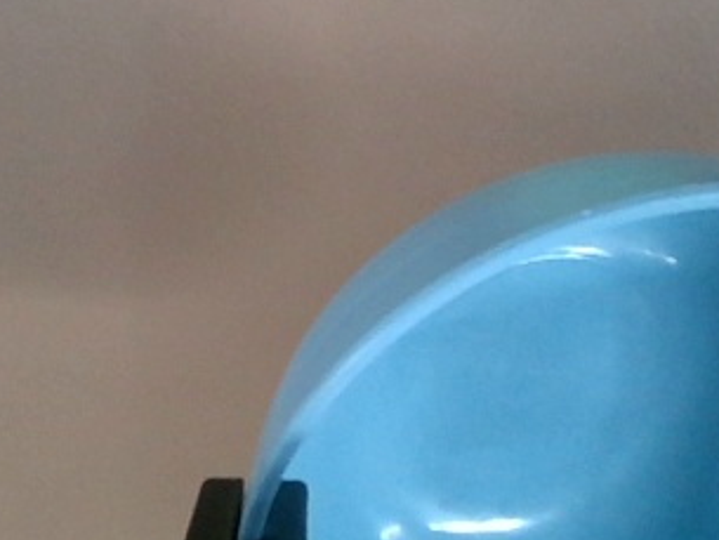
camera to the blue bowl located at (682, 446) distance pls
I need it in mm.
200 mm
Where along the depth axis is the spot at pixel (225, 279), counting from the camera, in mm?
400 mm
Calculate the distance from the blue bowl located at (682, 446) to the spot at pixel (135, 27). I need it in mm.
247 mm
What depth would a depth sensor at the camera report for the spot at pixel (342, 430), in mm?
186 mm
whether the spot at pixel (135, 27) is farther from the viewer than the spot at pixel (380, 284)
Yes
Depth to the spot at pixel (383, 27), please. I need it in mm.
352 mm
